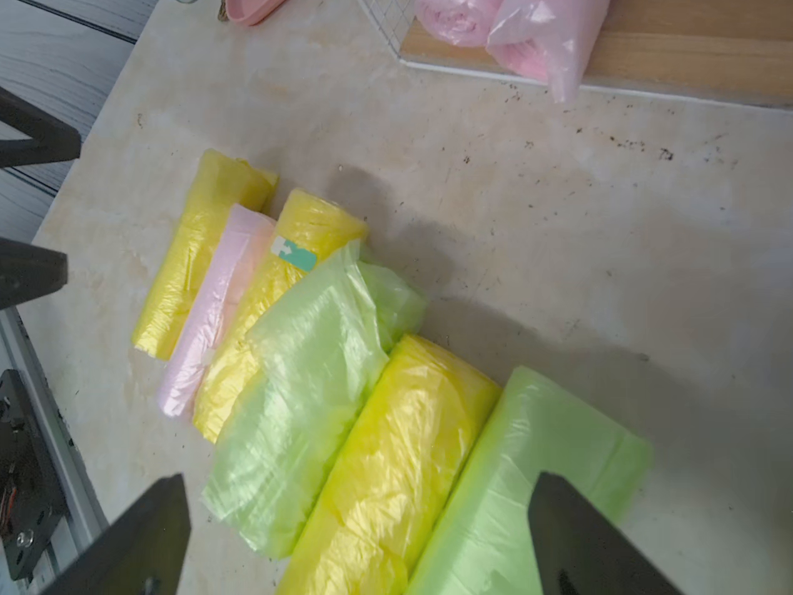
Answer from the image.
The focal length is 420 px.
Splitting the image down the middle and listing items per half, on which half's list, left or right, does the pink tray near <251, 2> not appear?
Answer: Right.
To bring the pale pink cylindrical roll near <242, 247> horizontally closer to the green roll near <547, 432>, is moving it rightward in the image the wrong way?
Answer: No.
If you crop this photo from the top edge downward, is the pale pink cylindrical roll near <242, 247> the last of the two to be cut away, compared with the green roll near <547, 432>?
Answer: No.
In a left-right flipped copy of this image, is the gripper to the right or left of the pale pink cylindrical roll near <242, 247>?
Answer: Left.
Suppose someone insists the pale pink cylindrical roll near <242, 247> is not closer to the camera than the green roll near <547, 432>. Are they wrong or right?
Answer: Right.
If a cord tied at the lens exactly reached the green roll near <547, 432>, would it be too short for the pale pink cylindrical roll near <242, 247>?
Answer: Yes.
